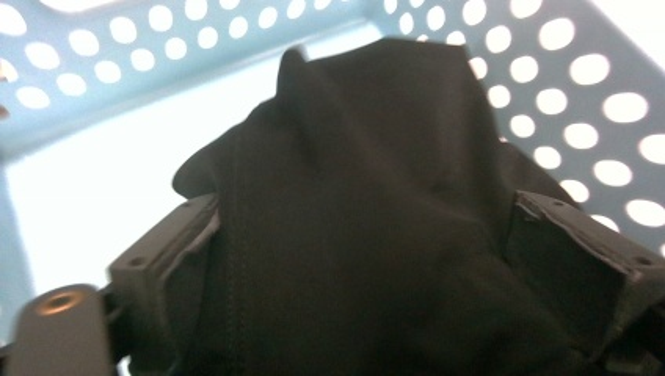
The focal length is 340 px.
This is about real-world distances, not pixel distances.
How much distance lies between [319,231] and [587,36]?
0.097 m

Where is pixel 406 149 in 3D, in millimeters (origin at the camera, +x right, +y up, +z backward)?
(29, 14, -127)

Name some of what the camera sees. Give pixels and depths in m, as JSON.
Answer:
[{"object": "bunched-up black fabric garment", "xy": [369, 227], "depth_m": 0.101}]

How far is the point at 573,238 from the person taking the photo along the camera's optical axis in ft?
0.230

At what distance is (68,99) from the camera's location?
14.1 centimetres

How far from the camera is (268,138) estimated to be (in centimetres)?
13.3

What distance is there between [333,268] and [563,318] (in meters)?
0.055

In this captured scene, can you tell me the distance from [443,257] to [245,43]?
0.134 meters

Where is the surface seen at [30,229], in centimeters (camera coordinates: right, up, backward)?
(-12.2, -1.7, -13.6)

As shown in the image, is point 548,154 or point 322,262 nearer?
point 322,262

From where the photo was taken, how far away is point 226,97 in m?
0.166

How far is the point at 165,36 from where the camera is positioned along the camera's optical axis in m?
0.141

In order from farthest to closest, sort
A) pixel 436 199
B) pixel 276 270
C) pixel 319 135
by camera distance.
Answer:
pixel 319 135, pixel 436 199, pixel 276 270

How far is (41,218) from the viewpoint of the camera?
0.138m

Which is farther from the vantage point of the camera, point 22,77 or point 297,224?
point 22,77

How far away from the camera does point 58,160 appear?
147 millimetres

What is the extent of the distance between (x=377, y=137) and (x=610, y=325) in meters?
0.090

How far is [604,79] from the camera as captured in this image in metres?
0.099
